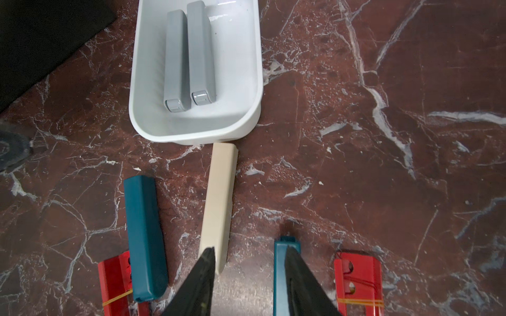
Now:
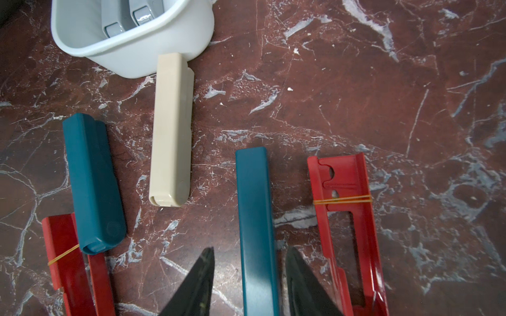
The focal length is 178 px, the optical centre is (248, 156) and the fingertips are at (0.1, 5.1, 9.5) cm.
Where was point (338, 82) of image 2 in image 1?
[363, 186]
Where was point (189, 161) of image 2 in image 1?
[228, 230]
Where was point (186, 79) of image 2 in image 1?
[234, 162]
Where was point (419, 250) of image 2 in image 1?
out of view
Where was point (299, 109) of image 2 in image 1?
[327, 203]
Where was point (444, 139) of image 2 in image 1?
[447, 256]
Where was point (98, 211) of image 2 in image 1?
[151, 268]
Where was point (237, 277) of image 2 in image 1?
out of view
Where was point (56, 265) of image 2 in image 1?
[109, 307]
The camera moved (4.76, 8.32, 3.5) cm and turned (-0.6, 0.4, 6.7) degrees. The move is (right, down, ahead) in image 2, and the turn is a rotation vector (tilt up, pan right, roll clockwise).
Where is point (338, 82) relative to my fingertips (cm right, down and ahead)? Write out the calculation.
Match in image 1: (363, 186)
Lens distortion: small, but non-square pixels can throw off triangulation
Depth ≈ 17.5 cm
Right of the camera ≈ 8.8 cm
Down from the camera ≈ -6.7 cm
From the fingertips = (right, down, depth) - fingertips = (8.8, -6.7, 17.5) - (0.1, 5.1, 9.5) = (8.7, -11.8, 8.0) cm
Between the fingers? no
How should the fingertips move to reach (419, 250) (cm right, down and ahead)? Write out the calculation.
Match in image 1: out of view, so can't triangulate
Depth ≈ 14.1 cm
Right of the camera ≈ 13.6 cm
Down from the camera ≈ 7.0 cm
From the fingertips = (right, down, depth) - fingertips = (13.6, 7.0, 14.1) - (0.1, 5.1, 9.5) = (13.5, 1.9, 4.6) cm
Between the fingers? no
